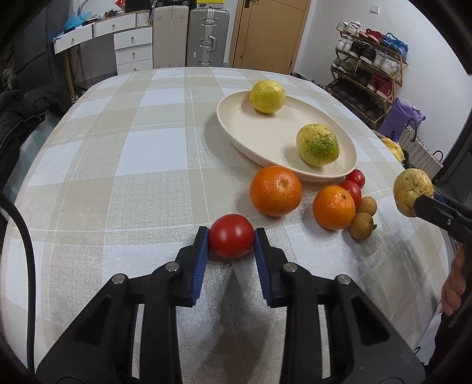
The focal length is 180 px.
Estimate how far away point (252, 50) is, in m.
1.943
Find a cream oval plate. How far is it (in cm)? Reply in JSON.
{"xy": [236, 124], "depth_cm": 25.1}
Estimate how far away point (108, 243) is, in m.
0.125
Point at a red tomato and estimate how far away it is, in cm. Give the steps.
Location: (231, 235)
Endpoints: (208, 236), (254, 236)
Size in pixels = 254 - 208 = 46 px
Actual size ≈ 2.8 cm
Distance from the camera = focal length · actual size / size in pixels = 180 · 2.8 / 46 = 11.0 cm
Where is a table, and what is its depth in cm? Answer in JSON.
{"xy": [132, 165], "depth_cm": 18.4}
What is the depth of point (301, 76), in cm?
203.8
